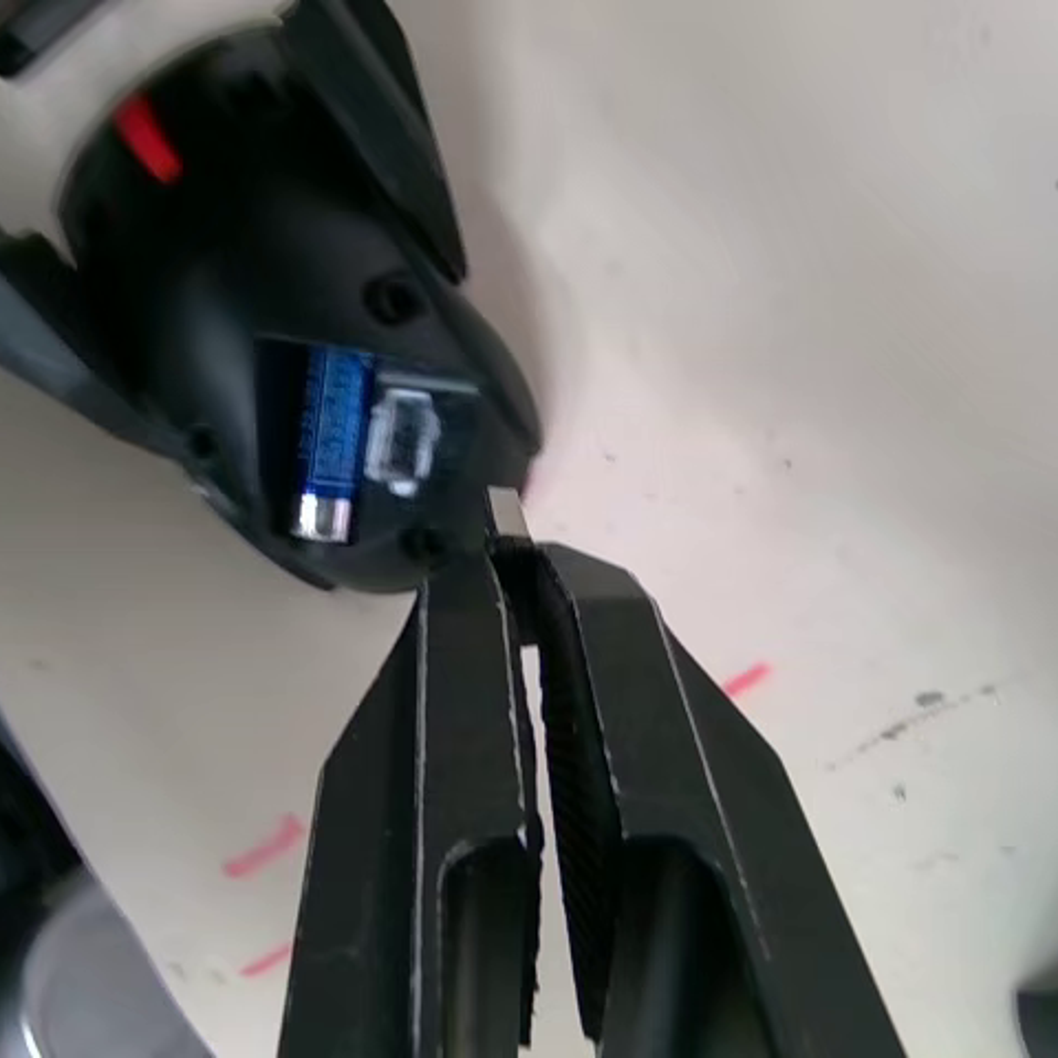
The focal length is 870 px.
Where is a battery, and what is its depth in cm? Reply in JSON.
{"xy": [338, 373], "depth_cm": 15.2}
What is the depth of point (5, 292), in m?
0.138
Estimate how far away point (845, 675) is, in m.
0.166
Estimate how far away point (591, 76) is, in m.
0.169
